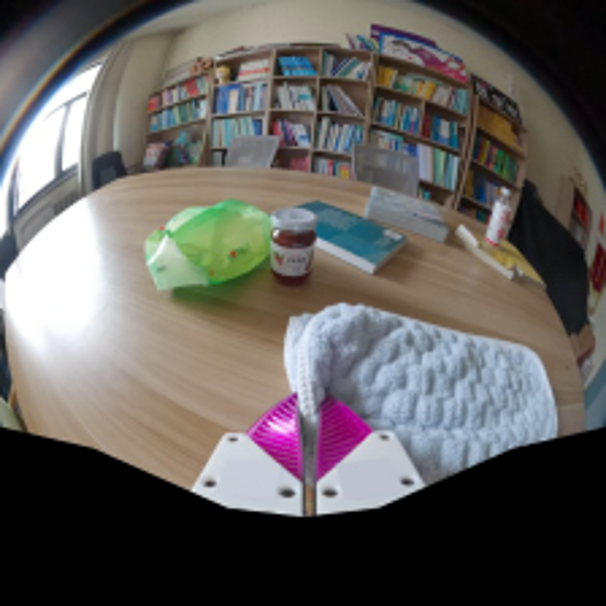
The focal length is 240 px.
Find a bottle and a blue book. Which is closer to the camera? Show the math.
Bottle: at (293, 231), depth ≈ 27.2 cm
Blue book: at (366, 244), depth ≈ 39.7 cm
Depths: 27.2 < 39.7
Closer to the camera: bottle
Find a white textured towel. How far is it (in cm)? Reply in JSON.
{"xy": [461, 385], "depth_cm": 18.2}
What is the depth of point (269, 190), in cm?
66.7
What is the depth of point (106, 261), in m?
0.345
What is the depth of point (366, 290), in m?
0.330
